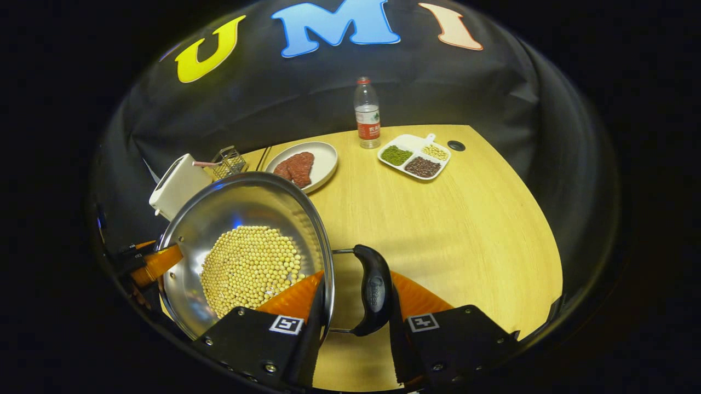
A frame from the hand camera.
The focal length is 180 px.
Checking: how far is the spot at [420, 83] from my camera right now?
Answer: The camera is 0.403 m from the spot at [420, 83].
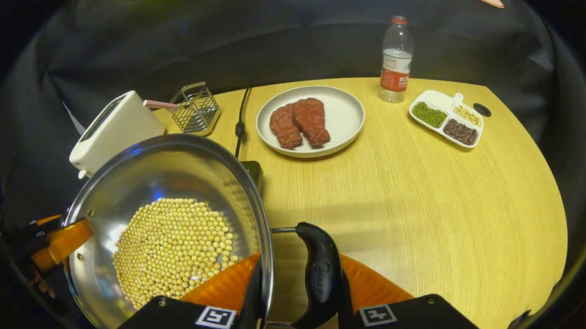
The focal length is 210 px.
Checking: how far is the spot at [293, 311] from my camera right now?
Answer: The camera is 0.199 m from the spot at [293, 311].
